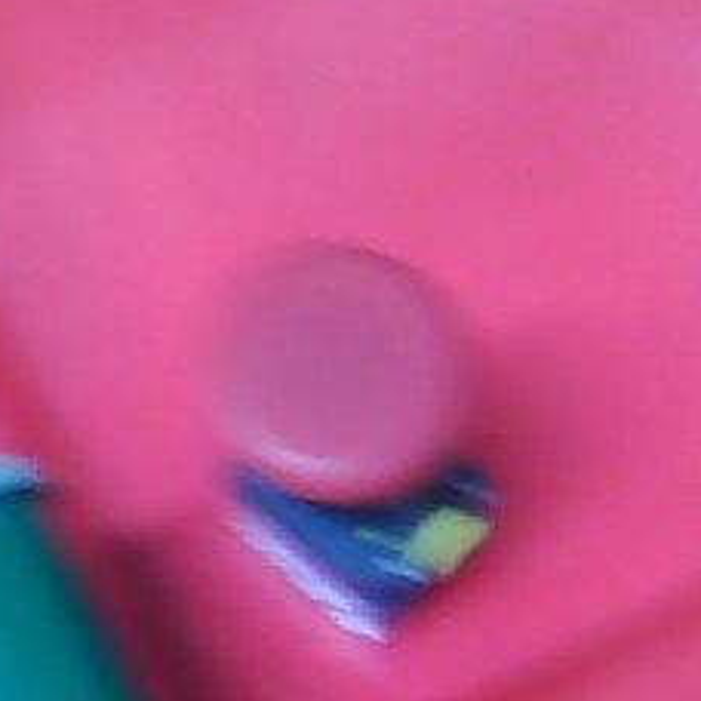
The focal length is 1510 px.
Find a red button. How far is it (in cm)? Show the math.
Pixel: (342, 364)
Edges: (342, 247), (342, 502)
Size in the image = 502 − 247 = 255 px
Actual size ≈ 3.7 cm
Distance from the camera = focal length × actual size / size in the image = 1510 × 3.7 / 255 = 21.9 cm
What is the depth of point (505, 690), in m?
0.27
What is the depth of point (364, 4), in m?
0.33
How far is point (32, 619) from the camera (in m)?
0.22
